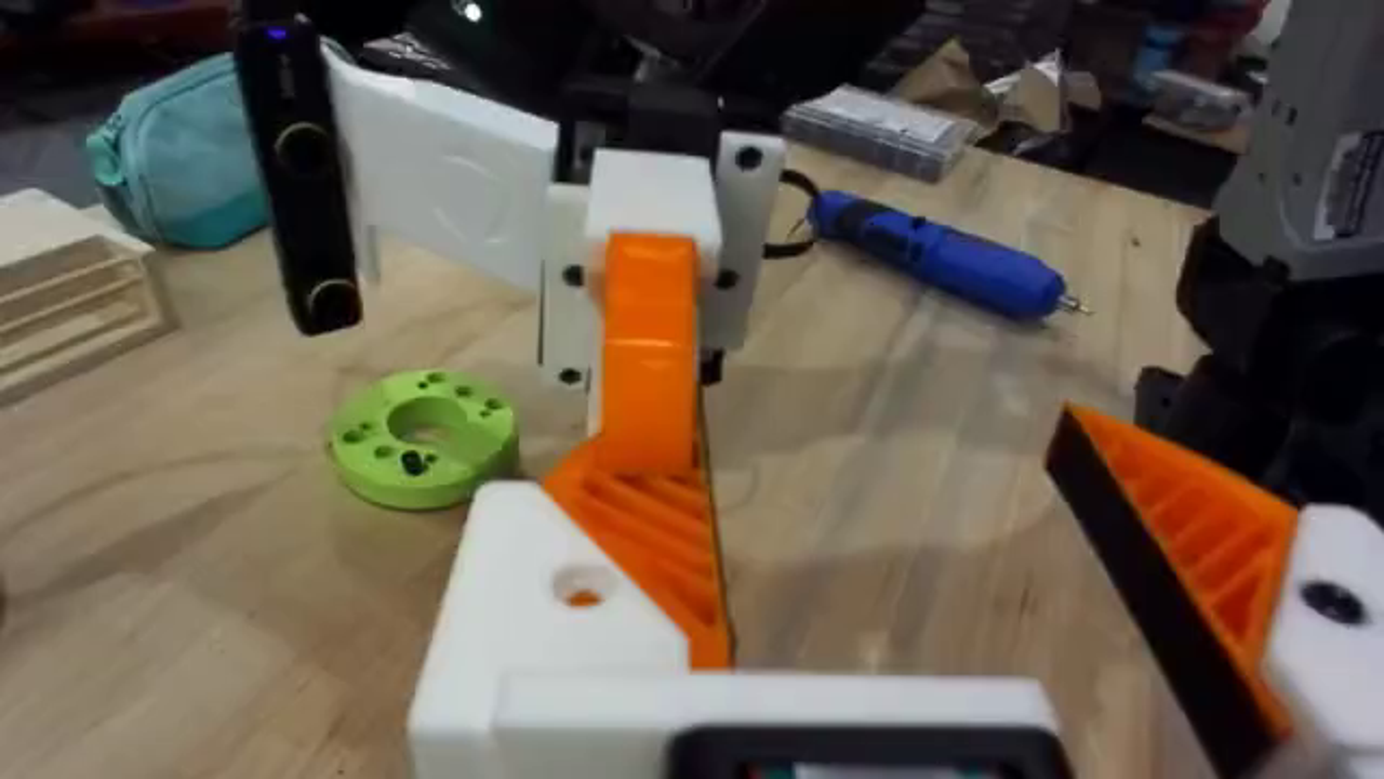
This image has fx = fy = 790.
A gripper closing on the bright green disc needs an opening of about 87 millimeters.
